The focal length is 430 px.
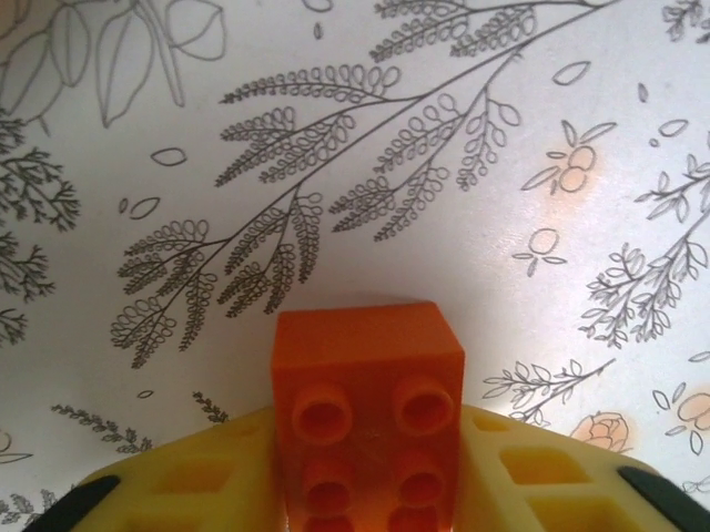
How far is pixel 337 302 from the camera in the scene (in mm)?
85

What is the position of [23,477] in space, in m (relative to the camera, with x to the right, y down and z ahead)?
(-0.073, 0.046, 0.093)

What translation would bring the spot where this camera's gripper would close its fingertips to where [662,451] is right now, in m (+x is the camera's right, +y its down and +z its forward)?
(0.076, 0.013, 0.016)

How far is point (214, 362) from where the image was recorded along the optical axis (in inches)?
3.45

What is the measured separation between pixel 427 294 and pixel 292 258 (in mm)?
28

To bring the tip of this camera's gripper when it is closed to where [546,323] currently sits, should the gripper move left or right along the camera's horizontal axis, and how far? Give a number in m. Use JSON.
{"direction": "right", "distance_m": 0.038}

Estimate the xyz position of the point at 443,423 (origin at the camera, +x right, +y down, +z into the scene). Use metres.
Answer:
(0.014, 0.026, 0.071)

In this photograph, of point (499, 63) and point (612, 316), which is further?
point (612, 316)

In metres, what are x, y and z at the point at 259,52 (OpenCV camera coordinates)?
(-0.016, -0.034, 0.069)

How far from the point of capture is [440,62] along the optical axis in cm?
7.2

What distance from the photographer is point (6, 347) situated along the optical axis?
0.082 metres

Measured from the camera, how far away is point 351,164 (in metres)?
0.076

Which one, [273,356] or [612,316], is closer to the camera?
[273,356]

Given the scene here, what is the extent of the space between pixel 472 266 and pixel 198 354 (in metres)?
0.057

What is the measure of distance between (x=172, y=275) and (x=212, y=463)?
3.4 cm

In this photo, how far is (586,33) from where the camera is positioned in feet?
0.238

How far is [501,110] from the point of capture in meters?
0.076

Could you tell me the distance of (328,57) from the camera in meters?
0.070

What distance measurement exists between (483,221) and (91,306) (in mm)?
76

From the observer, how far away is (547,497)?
0.190 feet

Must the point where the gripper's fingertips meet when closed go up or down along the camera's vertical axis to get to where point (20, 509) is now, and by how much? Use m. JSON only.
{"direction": "down", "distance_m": 0.020}

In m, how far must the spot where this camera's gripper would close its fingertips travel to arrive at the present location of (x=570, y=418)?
0.050

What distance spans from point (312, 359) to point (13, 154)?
59 millimetres
